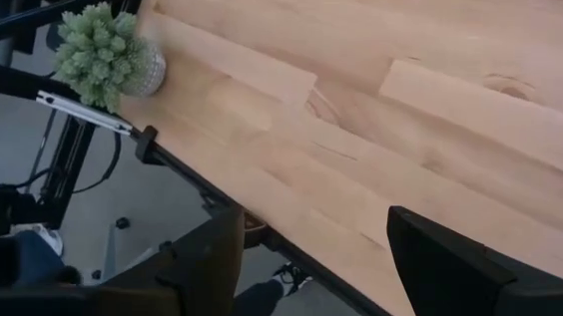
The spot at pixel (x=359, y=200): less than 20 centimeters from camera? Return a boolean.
False
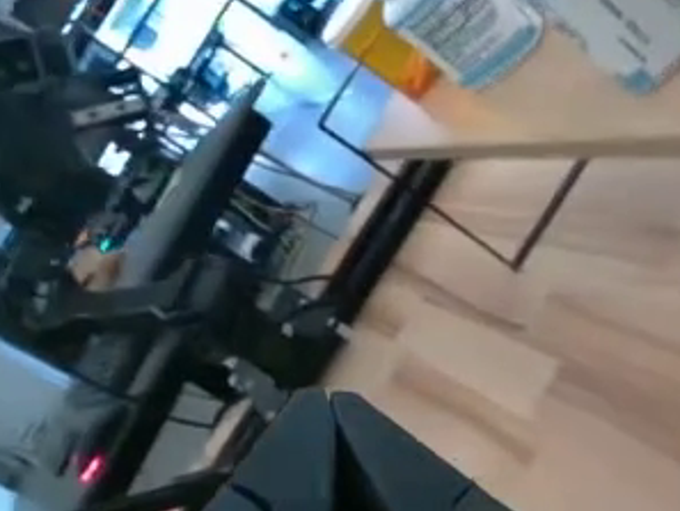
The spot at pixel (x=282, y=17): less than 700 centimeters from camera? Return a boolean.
True
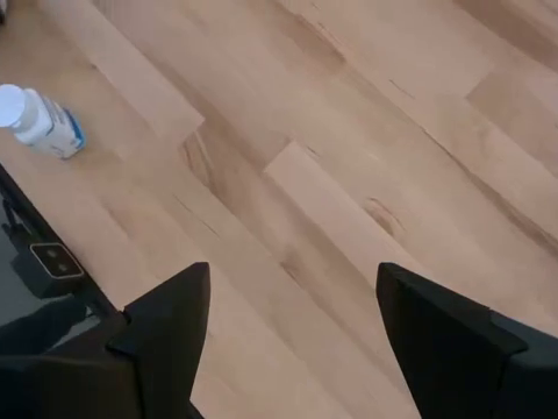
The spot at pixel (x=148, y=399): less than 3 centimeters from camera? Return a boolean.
False
